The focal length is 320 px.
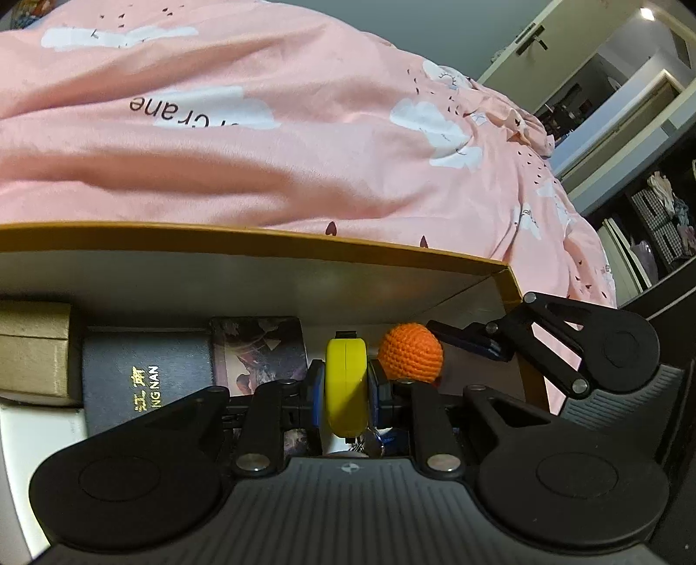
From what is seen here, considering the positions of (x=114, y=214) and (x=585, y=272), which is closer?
(x=114, y=214)

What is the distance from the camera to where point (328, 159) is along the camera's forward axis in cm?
26.2

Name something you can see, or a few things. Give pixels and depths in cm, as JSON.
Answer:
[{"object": "gold-rimmed box", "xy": [270, 245], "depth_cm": 11.2}, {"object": "yellow tape measure", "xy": [347, 382], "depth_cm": 13.2}]

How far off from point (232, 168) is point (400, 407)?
7.75 inches

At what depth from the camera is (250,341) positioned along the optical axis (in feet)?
0.58

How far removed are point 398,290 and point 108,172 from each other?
0.695ft

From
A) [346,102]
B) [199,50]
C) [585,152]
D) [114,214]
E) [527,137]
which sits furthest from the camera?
[585,152]

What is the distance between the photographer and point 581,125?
2350 millimetres

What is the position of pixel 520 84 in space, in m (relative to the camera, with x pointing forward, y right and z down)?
(1.503, 1.052, -1.283)

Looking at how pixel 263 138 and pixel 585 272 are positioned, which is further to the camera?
pixel 585 272

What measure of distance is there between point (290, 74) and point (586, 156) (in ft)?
10.86

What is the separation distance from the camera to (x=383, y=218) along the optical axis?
0.996 ft

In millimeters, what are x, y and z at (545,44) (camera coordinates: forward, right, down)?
(1183, 1115, -1408)

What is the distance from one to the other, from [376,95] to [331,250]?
34.3 cm

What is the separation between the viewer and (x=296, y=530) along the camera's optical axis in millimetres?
43

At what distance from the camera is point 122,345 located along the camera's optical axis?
0.433 ft

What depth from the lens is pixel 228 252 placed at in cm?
11.0

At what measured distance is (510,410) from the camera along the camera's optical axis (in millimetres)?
81
